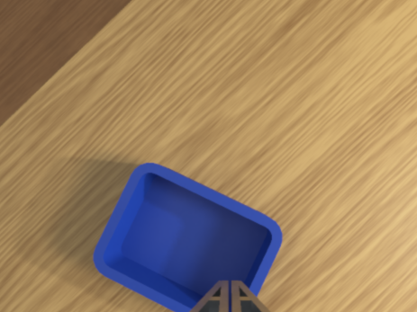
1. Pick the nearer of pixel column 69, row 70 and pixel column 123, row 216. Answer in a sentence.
Pixel column 123, row 216 is nearer the lens.
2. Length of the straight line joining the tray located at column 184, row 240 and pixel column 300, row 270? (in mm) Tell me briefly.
Best guess: 107 mm.
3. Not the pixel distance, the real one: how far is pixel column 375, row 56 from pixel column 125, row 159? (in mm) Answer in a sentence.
The distance is about 249 mm.
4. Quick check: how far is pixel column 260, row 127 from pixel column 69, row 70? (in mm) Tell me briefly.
Estimated: 189 mm.
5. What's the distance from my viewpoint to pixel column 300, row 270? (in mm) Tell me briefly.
259 mm, roughly.
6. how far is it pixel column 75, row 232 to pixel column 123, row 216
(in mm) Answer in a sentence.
It comes to 70 mm.
